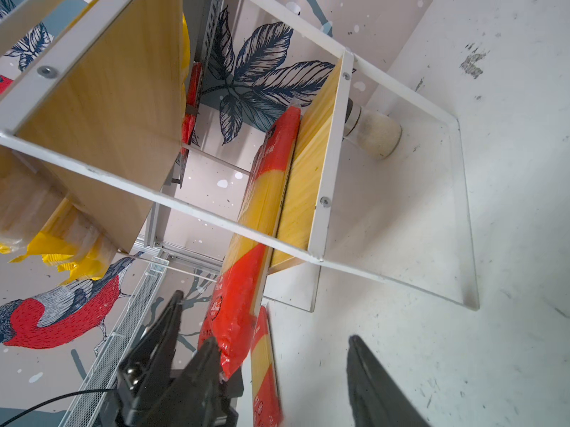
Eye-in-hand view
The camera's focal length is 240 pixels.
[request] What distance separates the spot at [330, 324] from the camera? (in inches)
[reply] 15.2 inches
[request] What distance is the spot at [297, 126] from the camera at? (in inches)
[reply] 12.7 inches
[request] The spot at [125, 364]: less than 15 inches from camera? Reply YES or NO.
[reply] YES
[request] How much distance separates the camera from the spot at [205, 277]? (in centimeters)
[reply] 92.7 centimeters
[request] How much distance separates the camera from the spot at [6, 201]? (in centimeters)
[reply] 13.5 centimeters
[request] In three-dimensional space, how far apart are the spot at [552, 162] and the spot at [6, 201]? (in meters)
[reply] 0.372 meters
